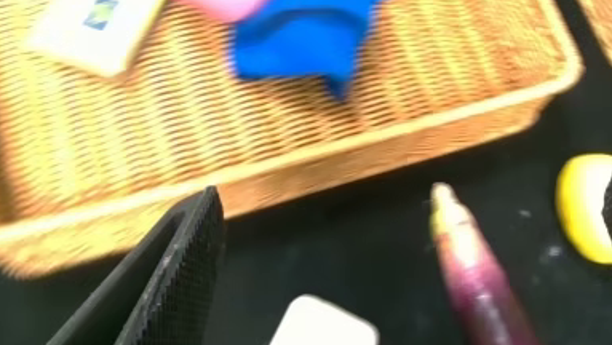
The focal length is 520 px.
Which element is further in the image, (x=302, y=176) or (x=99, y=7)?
(x=99, y=7)

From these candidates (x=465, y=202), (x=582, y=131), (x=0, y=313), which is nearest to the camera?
(x=0, y=313)

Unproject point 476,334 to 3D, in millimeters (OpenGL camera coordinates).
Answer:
(108, -103, -309)

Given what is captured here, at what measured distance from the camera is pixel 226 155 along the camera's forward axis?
1.214 ft

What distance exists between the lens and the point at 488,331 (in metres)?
0.306

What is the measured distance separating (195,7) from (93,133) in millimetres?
110

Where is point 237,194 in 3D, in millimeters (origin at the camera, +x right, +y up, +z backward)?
(-41, -14, -325)

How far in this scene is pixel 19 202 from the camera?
1.143ft

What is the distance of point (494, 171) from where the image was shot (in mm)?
388

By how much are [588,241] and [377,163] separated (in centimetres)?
15.8

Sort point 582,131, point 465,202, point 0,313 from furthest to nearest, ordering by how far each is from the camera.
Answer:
point 582,131 > point 465,202 > point 0,313

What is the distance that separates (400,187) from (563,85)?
13.4cm

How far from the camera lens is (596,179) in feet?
1.102

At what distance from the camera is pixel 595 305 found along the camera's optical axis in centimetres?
34.9

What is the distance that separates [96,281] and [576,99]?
0.393 metres

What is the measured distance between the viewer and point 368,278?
35.0cm

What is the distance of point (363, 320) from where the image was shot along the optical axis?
0.339m

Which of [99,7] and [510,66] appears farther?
[510,66]

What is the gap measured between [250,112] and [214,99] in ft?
0.087

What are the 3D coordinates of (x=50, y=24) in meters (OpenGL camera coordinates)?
(-0.171, 0.099, -0.382)

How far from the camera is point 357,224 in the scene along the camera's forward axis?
0.365 meters

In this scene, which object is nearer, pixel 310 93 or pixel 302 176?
pixel 302 176

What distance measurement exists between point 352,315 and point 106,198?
17.8 cm
